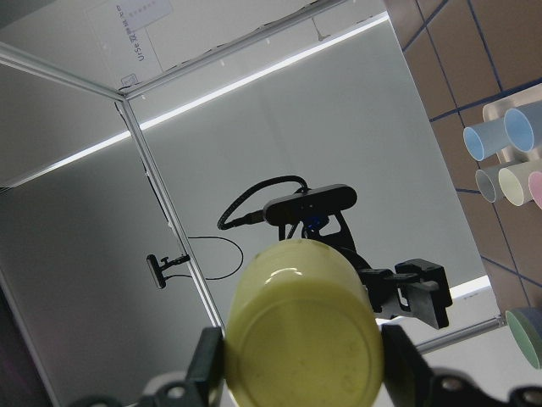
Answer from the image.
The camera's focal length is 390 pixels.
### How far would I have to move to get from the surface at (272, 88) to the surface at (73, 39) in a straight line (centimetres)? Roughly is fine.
133 cm

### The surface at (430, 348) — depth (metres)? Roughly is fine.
1.36 m

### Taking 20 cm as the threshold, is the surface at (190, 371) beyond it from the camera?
no

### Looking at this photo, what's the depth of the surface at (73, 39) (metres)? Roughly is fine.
2.53 m

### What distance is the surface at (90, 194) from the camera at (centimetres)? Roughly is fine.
262 cm

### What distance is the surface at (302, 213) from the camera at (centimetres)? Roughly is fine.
37 cm

